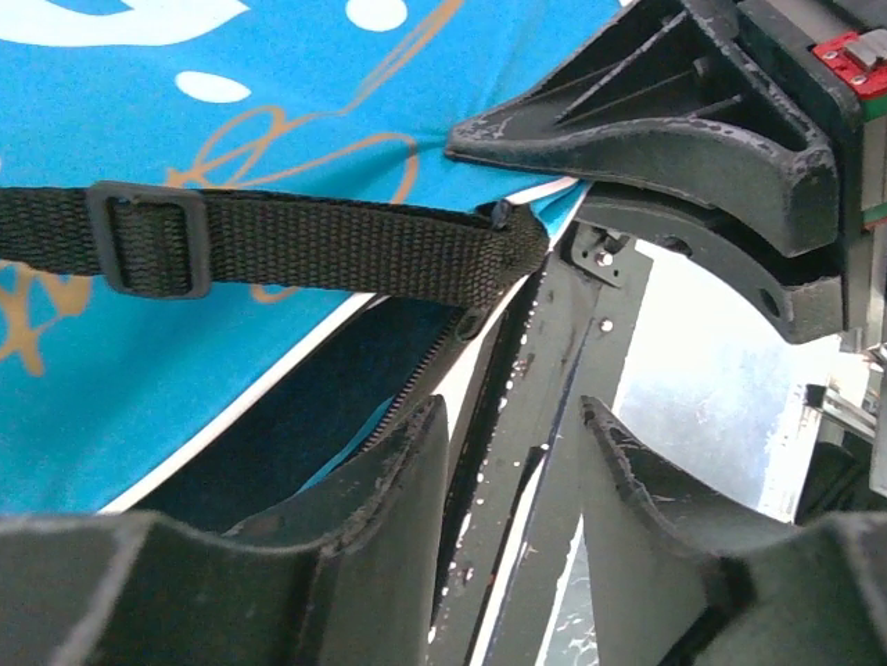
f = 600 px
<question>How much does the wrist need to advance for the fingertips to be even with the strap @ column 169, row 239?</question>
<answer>1.1 cm</answer>
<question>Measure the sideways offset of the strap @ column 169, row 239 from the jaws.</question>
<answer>7.0 cm left</answer>
